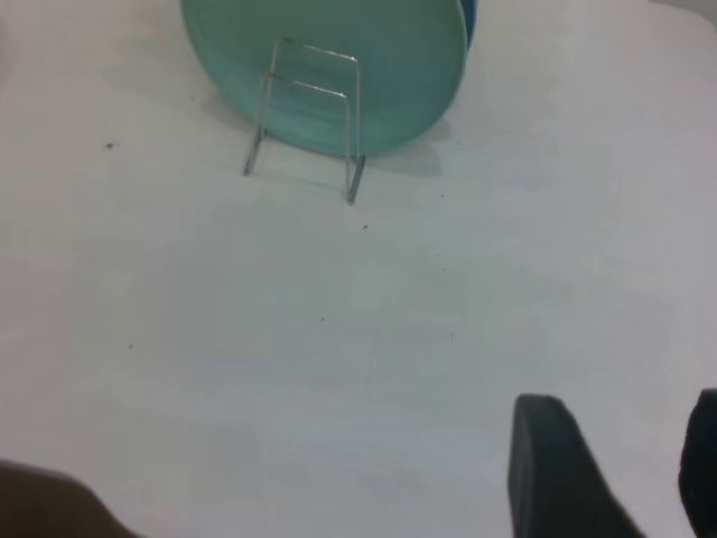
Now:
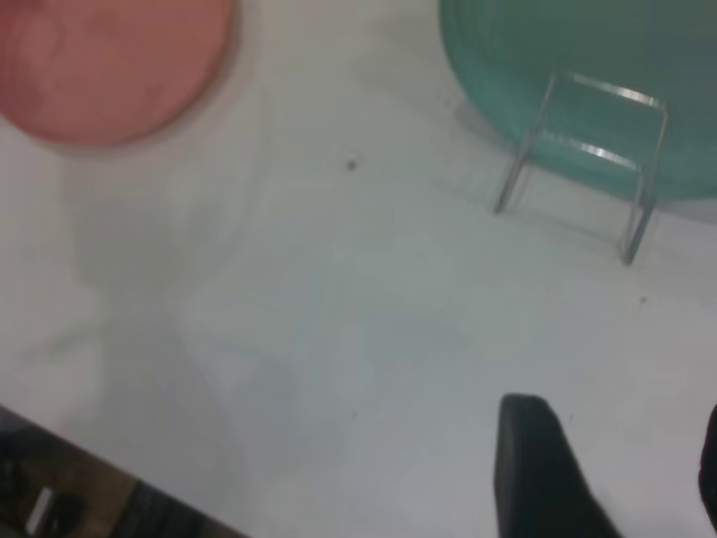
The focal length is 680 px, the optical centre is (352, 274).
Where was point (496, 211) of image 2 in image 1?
[245, 173]
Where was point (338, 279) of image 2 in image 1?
[108, 237]
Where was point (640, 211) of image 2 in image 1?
[354, 166]
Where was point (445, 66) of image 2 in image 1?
[187, 72]
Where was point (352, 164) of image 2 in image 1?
[109, 144]
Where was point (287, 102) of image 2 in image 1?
[41, 100]
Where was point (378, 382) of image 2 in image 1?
[156, 315]
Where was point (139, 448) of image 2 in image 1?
out of view
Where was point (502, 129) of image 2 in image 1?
[241, 107]
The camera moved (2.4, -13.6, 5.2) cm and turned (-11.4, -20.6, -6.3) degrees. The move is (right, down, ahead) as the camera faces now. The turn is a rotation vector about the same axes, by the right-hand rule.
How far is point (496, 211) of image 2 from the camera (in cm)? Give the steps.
In image 1: (245, 173)
Lens distortion: small
With the camera's turn undone = (245, 173) rotated by (11.4, 20.6, 6.3) degrees = (514, 27)
Shift in y = 27 − 211 = -184 px
Pixels from centre = 27 − 274 = -247 px
Depth = (focal length × move down − pixels from centre × move ahead) / shift = (680 × (-13.6) − (-247) × 5.2) / (-184) = (-9248 − (-1284.4)) / (-184) = -7963.6 / (-184) = 43.3 cm
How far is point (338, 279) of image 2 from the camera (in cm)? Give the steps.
In image 1: (108, 237)
Lens distortion: small
With the camera's turn undone = (108, 237) rotated by (11.4, 20.6, 6.3) degrees = (372, 90)
Shift in y = 90 − 279 = -189 px
Pixels from centre = 90 − 274 = -184 px
Depth = (focal length × move down − pixels from centre × move ahead) / shift = (680 × (-13.6) − (-184) × 5.2) / (-189) = (-9248 − (-956.8)) / (-189) = -8291.2 / (-189) = 43.9 cm
